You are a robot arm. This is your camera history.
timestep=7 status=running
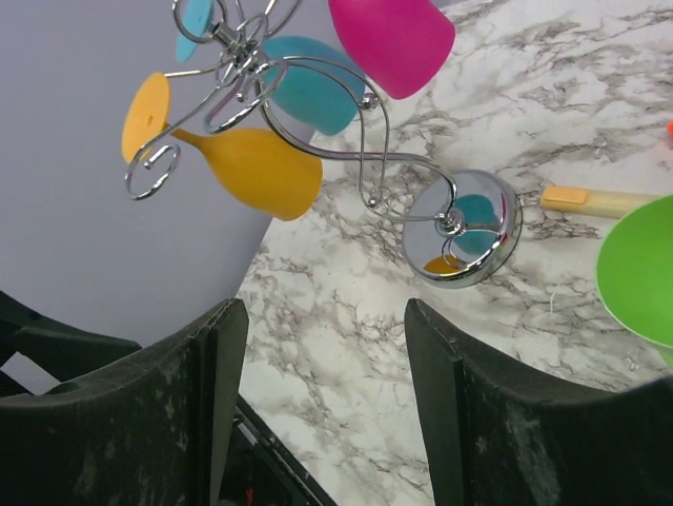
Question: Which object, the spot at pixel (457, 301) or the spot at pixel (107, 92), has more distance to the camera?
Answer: The spot at pixel (107, 92), I'd say.

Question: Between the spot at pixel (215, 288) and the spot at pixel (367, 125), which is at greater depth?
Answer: Looks like the spot at pixel (215, 288).

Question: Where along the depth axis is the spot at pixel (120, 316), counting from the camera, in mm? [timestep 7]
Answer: I'd estimate 709 mm.

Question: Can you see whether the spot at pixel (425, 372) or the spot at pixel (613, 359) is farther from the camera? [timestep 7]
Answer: the spot at pixel (613, 359)

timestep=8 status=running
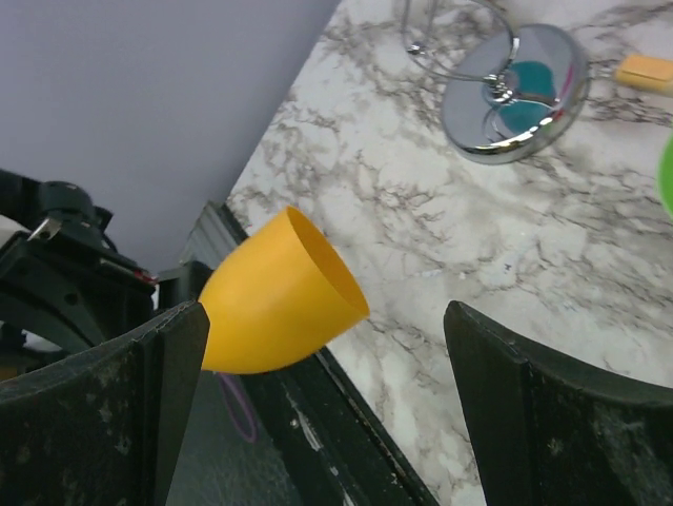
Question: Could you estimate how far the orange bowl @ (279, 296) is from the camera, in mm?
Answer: Roughly 213 mm from the viewpoint.

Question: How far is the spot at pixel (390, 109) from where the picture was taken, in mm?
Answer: Its depth is about 545 mm.

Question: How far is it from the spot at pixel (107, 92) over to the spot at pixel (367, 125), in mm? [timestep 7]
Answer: Best guess: 408 mm.

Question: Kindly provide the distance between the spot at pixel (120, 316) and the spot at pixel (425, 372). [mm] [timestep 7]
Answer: Around 721 mm, point to point.

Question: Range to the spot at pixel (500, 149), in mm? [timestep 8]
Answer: That's 405 mm.

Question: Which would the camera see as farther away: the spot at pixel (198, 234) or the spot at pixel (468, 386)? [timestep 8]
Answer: Probably the spot at pixel (198, 234).

